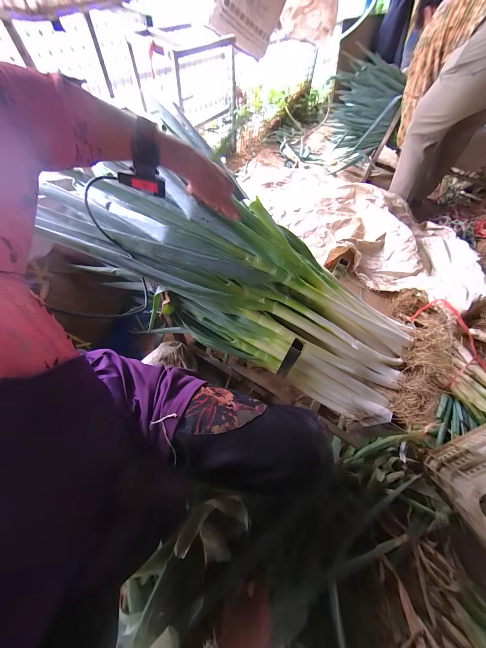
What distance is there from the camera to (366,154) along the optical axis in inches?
51.85

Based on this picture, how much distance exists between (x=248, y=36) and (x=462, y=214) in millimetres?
1465

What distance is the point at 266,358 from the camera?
1.902 feet

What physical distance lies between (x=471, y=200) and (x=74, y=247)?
1.96 metres

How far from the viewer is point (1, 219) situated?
21.3 centimetres

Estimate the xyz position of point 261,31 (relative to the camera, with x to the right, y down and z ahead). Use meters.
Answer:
(0.098, -1.503, 1.121)

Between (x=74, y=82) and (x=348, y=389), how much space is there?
66.0 centimetres

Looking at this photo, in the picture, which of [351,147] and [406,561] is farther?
[351,147]

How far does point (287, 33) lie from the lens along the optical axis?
51.48 inches

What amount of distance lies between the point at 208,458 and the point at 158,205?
18.00 inches

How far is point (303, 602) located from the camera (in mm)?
445

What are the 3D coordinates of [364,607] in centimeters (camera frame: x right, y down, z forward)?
(26.2, 61.2, 47.1)

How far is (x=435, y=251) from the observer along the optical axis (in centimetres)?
102.8

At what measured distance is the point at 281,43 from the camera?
1410 mm

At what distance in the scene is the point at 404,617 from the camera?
446 millimetres

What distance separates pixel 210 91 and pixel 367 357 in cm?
176.8

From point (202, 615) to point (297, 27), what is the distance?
245.6 centimetres

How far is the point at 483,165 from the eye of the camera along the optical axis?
110.2 centimetres

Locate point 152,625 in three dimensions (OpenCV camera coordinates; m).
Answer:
(-0.175, 0.579, 0.419)

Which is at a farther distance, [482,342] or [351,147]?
[351,147]

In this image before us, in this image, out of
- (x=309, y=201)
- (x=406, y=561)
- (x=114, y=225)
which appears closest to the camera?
(x=114, y=225)

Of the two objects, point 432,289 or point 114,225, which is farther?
point 432,289

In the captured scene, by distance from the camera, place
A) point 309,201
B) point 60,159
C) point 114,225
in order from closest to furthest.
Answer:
point 60,159 < point 114,225 < point 309,201
